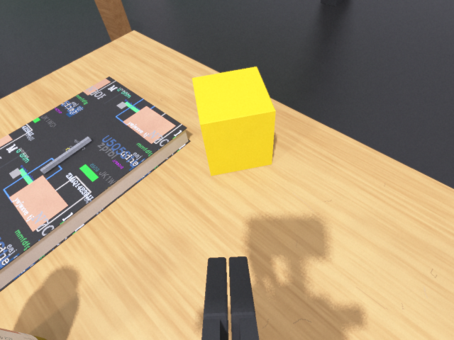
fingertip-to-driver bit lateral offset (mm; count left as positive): 159
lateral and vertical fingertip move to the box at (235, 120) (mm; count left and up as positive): [-10, 41]
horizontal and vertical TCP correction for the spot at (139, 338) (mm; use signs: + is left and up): [63, -110]
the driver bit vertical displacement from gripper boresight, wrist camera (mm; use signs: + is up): 1
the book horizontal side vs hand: left
